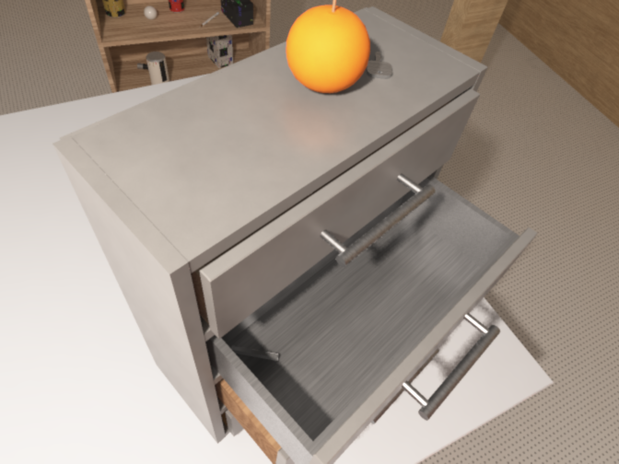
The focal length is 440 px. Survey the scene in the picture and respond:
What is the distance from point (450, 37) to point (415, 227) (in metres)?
1.310

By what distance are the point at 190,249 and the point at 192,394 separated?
315mm

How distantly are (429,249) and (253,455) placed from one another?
37.4 cm

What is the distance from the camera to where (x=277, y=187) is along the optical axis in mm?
327

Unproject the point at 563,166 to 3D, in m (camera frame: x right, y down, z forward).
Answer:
(1.287, -0.335, 2.291)

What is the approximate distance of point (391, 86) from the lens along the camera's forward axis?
42.1 cm

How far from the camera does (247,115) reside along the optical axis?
37.5 centimetres

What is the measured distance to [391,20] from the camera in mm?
498

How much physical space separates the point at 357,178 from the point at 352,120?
56mm

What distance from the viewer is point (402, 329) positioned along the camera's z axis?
504 mm

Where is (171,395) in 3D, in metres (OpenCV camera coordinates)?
(-0.206, 0.244, 0.658)

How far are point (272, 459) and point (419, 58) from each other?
45.9 cm

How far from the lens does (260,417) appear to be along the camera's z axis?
1.373ft

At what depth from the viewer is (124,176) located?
0.319m

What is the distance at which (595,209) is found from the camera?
211.9 cm

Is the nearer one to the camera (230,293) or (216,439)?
(230,293)

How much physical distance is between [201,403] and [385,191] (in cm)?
32.1

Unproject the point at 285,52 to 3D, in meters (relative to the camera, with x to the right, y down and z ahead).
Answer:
(-0.024, -0.177, 0.439)

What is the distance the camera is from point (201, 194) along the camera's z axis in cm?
31.6
